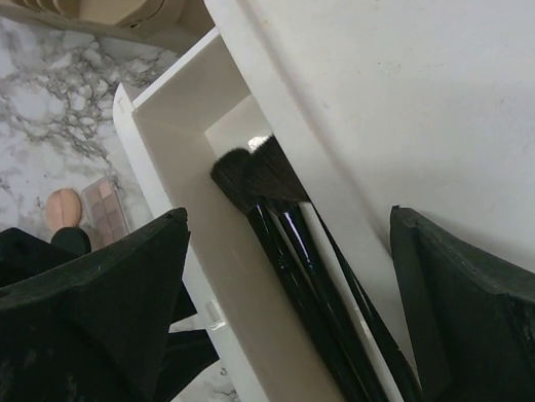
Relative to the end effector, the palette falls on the left.
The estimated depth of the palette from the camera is 50.8 cm.
